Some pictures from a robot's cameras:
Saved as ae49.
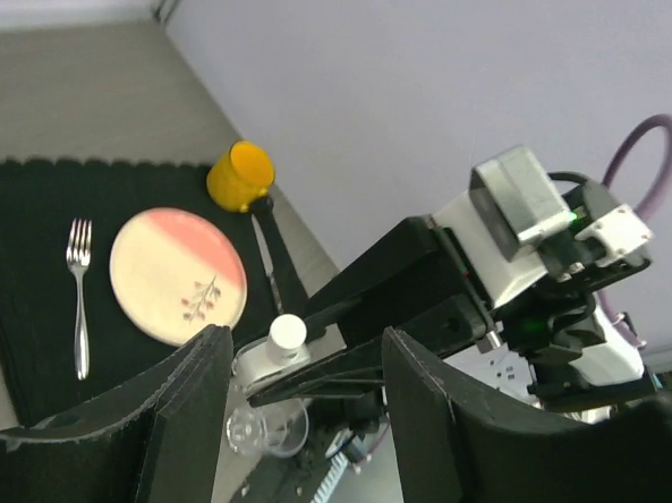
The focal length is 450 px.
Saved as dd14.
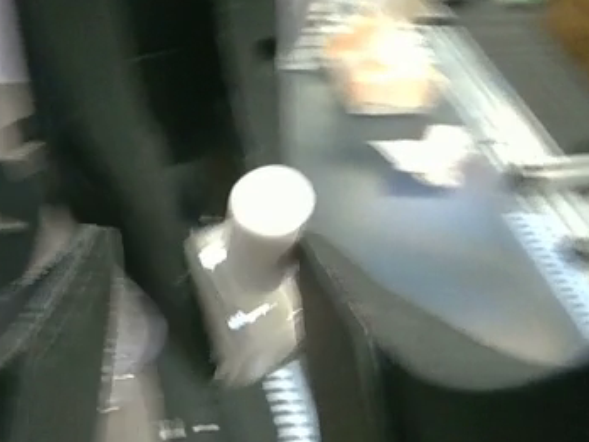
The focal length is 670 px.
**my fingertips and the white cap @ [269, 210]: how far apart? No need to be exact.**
2 centimeters

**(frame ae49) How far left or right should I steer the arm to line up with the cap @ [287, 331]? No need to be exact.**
left 1 centimeter

